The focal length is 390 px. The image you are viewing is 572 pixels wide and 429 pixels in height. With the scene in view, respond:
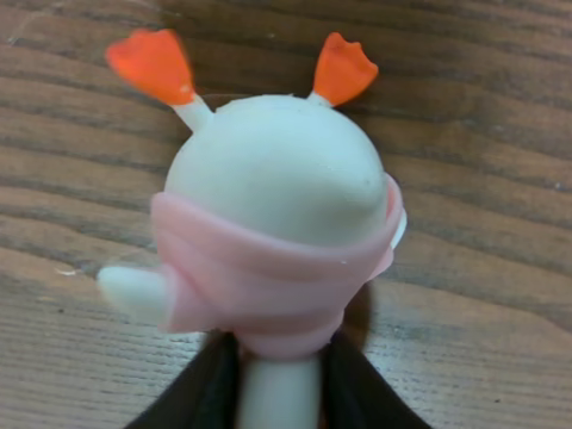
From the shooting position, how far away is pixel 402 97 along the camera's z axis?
0.364ft

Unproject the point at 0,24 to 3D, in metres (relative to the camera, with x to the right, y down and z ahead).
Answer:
(-0.081, -0.054, 0.106)

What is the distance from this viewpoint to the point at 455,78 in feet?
0.360

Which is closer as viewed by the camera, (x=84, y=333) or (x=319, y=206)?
(x=319, y=206)

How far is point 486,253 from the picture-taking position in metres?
0.122

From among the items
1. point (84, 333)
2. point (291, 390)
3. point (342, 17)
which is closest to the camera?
point (291, 390)

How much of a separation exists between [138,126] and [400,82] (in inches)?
3.02

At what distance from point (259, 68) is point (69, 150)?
0.203 ft

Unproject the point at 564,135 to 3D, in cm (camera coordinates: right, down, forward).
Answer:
(8.1, -2.3, 11.3)

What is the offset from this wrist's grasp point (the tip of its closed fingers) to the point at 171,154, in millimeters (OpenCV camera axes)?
(-31, -52, 20)

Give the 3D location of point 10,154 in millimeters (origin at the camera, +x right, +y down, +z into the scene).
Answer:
(-84, -18, 115)

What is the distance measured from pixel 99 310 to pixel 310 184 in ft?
0.293

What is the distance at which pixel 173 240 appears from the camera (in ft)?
0.293

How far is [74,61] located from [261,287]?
0.280 feet

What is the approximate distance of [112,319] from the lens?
0.128m

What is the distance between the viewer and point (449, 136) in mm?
114

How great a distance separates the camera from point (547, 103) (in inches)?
4.38

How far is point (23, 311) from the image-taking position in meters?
0.128

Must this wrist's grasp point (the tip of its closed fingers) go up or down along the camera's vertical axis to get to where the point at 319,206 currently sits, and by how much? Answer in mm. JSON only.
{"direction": "up", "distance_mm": 36}

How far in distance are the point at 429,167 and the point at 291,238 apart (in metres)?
0.056

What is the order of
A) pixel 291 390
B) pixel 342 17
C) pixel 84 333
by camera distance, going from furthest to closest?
pixel 84 333 > pixel 342 17 > pixel 291 390

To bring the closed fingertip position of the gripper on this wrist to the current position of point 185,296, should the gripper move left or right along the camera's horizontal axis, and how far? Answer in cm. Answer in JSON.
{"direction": "left", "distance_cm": 2.0}

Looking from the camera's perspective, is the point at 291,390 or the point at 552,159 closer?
the point at 291,390

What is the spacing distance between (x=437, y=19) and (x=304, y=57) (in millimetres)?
37

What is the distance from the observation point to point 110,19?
0.347ft

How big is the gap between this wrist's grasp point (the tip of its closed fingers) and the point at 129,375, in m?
0.068

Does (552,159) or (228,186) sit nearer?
(228,186)
